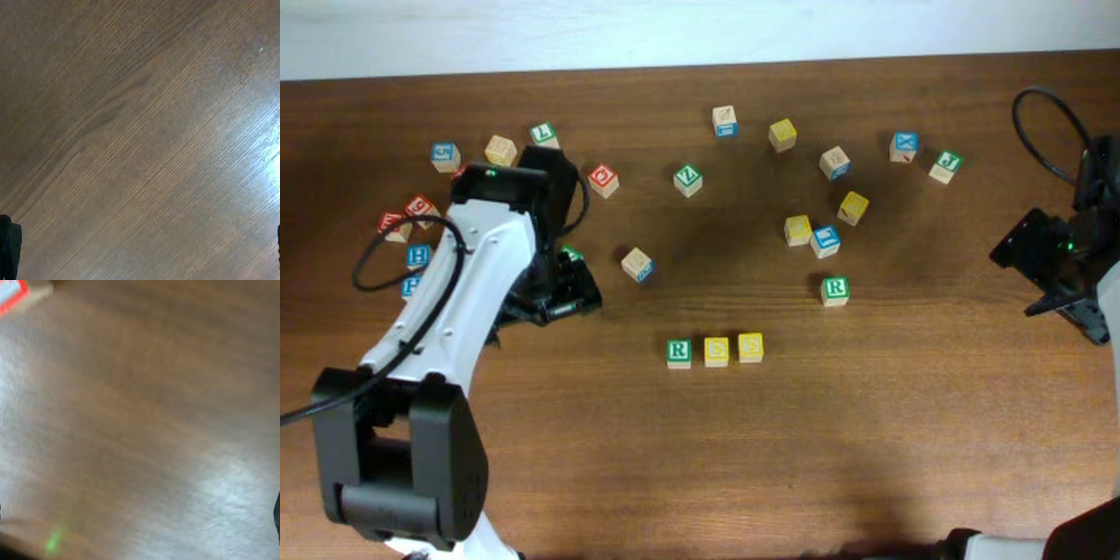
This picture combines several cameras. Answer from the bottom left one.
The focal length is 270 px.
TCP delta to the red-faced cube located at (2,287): Left 6.7 cm, up 7.1 cm and forward 8.4 cm.
